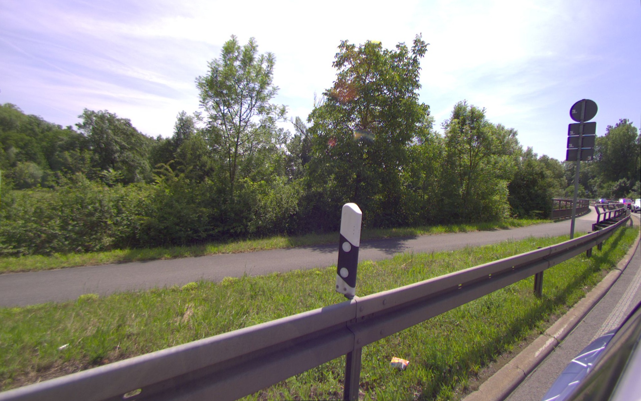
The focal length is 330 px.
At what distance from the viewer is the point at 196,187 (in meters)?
11.2

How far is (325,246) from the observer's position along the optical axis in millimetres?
9038

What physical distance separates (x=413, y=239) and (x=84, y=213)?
9254mm

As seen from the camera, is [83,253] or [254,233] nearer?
[83,253]

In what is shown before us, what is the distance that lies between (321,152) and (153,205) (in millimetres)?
6051

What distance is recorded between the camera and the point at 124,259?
7.19m

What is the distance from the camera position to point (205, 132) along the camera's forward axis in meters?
10.7

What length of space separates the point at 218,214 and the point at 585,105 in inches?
416

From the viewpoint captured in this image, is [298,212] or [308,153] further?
[308,153]

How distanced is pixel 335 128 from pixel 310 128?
1129 mm

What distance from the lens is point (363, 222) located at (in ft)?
44.7

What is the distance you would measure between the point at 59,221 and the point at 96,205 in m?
1.16

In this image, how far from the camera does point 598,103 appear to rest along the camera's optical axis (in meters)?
8.73

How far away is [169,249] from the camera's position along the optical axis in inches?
317

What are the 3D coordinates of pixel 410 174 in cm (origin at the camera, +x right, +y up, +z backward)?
(358, 80, -1264)

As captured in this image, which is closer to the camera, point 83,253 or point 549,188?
point 83,253

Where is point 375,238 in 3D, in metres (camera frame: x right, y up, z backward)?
(1.85, -1.26, -10.34)

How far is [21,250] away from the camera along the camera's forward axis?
7.59 m

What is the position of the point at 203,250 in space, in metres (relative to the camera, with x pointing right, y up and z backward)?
(-2.78, -1.26, -8.15)

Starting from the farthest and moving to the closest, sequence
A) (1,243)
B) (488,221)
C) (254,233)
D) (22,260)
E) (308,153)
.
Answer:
(488,221) → (308,153) → (254,233) → (1,243) → (22,260)

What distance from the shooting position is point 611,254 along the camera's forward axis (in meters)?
7.92

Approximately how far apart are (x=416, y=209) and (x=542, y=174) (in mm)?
43100

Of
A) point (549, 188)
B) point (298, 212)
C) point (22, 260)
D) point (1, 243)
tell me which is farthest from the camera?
point (549, 188)
